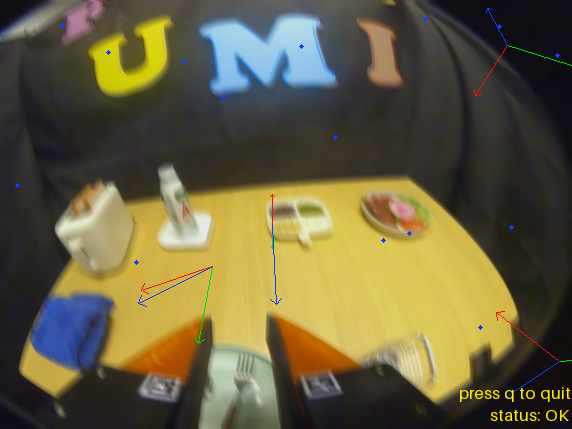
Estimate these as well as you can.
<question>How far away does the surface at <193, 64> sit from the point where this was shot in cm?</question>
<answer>40.9cm</answer>
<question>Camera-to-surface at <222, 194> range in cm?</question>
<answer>64.9cm</answer>
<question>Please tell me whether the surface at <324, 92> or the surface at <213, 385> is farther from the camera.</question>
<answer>the surface at <324, 92></answer>
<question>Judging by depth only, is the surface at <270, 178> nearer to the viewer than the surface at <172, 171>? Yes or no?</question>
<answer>no</answer>
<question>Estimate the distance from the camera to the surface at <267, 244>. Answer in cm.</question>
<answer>47.7cm</answer>
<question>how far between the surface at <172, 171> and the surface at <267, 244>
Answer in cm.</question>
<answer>26.3cm</answer>
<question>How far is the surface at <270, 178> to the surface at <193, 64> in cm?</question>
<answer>45.8cm</answer>
